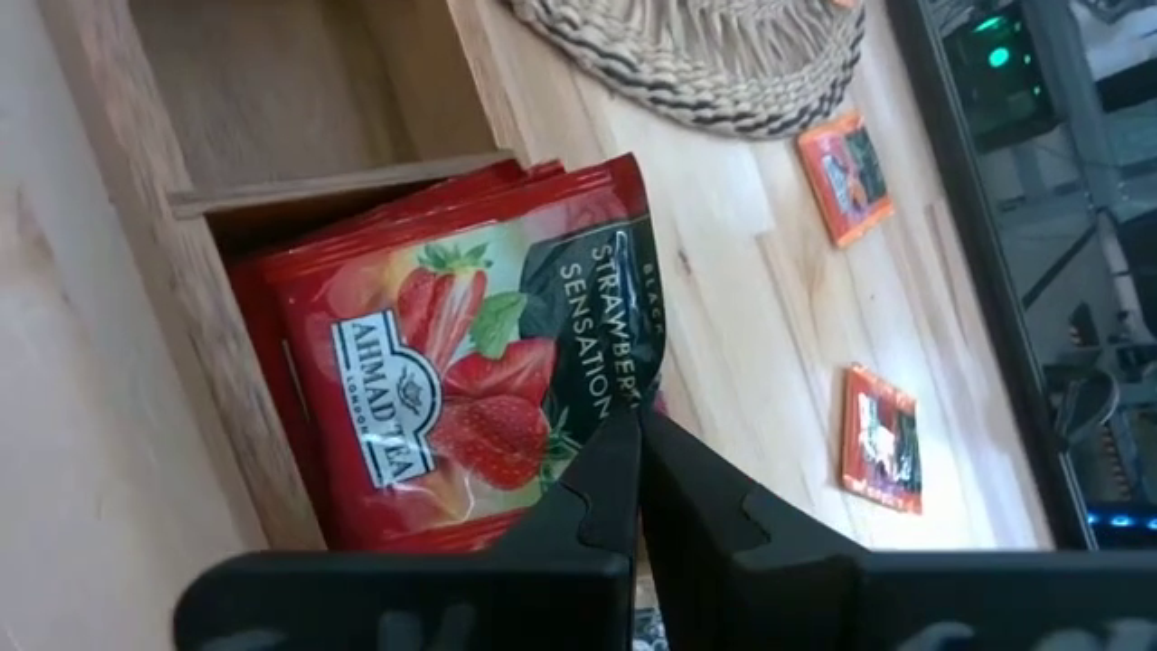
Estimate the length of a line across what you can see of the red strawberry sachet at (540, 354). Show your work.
True size ≈ 7.0 cm
Opposite edges: (311, 412), (664, 324)
Apparent size = √((664 - 311)² + (412 - 324)²) = 364 px
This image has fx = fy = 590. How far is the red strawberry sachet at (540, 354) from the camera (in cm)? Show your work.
Distance from the camera = focal length · true size / apparent size = 590 · 7.0 / 364 = 11.3 cm
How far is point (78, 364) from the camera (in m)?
0.122
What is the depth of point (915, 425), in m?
0.339
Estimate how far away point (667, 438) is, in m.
0.092
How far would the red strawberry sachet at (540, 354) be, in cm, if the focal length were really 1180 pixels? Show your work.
Distance from the camera = focal length · true size / apparent size = 1180 · 7.0 / 364 = 22.7 cm
